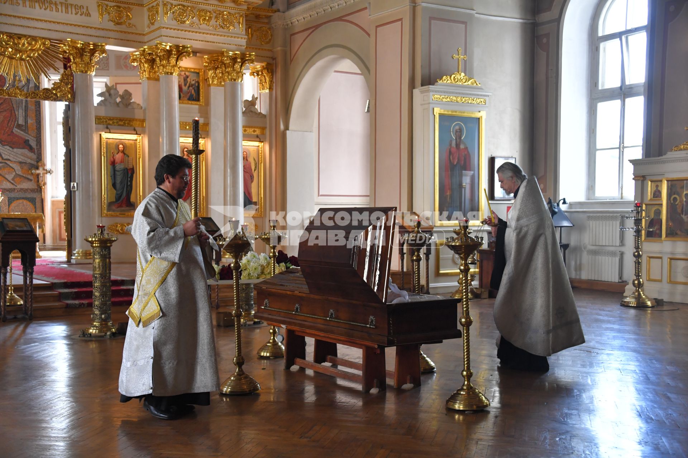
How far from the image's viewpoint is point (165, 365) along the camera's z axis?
4.51 meters

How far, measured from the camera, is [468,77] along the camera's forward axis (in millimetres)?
11156

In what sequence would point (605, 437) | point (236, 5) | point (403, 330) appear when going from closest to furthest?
point (605, 437)
point (403, 330)
point (236, 5)

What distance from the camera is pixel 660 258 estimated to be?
10.3 meters

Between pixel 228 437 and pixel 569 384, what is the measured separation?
2.67 m

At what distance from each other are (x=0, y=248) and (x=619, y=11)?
9.95 meters

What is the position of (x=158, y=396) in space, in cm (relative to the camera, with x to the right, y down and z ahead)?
(-118, 107, 462)

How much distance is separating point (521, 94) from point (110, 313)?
7.87 m

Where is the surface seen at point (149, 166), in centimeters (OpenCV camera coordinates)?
(-356, -115, 1329)

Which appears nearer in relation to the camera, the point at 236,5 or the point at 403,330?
the point at 403,330

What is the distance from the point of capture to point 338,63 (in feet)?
44.6

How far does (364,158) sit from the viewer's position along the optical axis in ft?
54.2

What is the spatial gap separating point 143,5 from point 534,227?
9.40m

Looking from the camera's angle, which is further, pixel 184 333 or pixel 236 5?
pixel 236 5

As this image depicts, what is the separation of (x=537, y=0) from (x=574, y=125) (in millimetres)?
2237

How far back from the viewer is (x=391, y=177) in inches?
450

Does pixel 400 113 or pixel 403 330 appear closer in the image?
pixel 403 330

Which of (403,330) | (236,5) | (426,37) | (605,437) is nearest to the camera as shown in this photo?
(605,437)

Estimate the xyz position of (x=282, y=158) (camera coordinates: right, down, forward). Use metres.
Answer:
(-1.22, -1.41, 14.53)

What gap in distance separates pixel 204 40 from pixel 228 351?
760cm

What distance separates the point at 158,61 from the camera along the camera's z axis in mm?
12805

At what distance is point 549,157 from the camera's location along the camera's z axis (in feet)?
40.2

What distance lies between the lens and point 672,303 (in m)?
10.0
